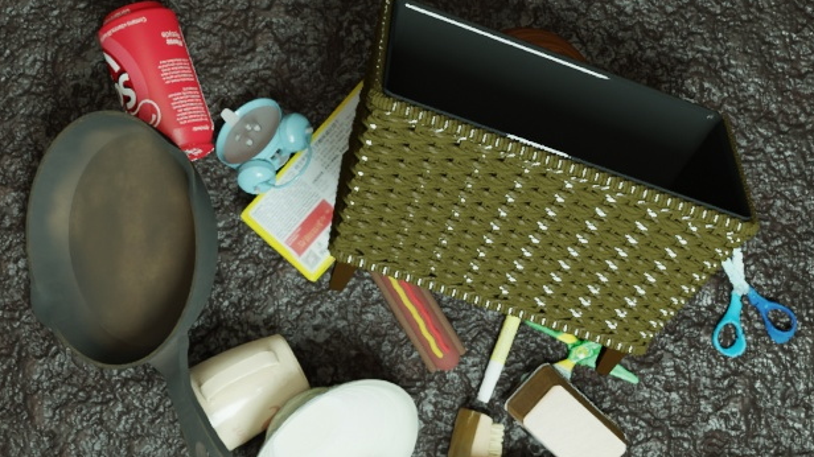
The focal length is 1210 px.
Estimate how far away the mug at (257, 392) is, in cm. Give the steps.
Edge pixels: (204, 412), (299, 363)
True size ≈ 9.7 cm
Apparent size = √((299 - 204)² + (412 - 363)²) = 107 px
Depth = focal length × true size / apparent size = 1210 × 9.7 / 107 = 109.7 cm
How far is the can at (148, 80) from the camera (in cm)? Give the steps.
Edge pixels: (136, 2), (192, 160)
True size ≈ 15.6 cm
Apparent size = √((192 - 136)² + (160 - 2)²) = 168 px
Depth = focal length × true size / apparent size = 1210 × 15.6 / 168 = 112.4 cm
